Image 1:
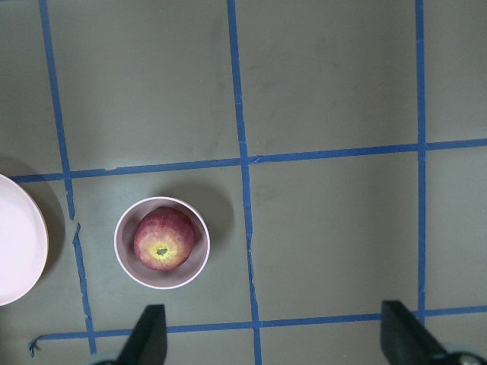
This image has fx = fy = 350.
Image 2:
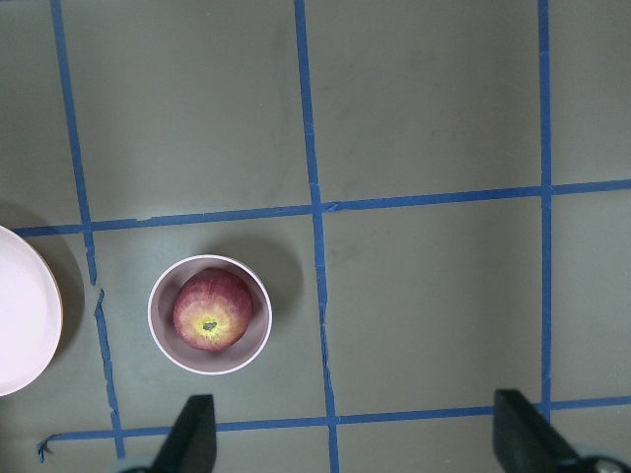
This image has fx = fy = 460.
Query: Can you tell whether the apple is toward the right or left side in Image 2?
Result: left
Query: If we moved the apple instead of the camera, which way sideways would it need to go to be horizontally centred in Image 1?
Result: right
